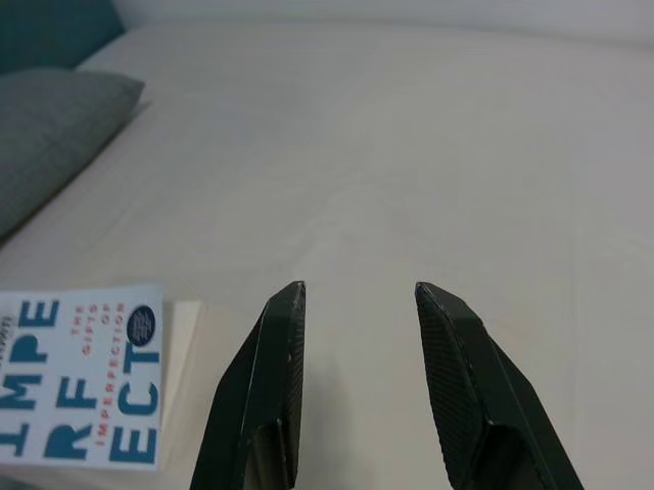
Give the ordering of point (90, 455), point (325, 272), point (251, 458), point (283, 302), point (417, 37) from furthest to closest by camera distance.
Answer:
point (417, 37) → point (325, 272) → point (90, 455) → point (283, 302) → point (251, 458)

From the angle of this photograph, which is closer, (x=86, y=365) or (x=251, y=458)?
(x=251, y=458)

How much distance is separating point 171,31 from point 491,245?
2.689 feet

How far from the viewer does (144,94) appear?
2.518 feet

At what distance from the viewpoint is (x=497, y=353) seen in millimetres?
80

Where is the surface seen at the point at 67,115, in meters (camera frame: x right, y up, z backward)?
(-0.372, 0.183, -0.607)

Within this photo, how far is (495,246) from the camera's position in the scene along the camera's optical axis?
1.461 ft

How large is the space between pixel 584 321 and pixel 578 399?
79 millimetres

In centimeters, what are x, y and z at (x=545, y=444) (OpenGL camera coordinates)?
(3.3, -3.1, -6.4)

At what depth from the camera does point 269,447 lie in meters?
0.07

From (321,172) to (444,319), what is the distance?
1.572ft

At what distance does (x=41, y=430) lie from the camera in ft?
1.17

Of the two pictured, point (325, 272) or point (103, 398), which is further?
point (325, 272)

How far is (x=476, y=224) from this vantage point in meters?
0.47

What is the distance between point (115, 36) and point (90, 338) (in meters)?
0.86

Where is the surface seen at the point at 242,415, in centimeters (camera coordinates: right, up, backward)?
(-1.4, -2.8, -7.0)

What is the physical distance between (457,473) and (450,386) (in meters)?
0.01

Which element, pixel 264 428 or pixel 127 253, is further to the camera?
pixel 127 253

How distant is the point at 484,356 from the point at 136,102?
31.14 inches

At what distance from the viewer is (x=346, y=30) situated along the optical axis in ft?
2.77

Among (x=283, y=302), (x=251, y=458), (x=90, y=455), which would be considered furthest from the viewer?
(x=90, y=455)

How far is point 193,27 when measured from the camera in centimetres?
90.1

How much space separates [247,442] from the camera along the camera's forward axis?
0.214 ft
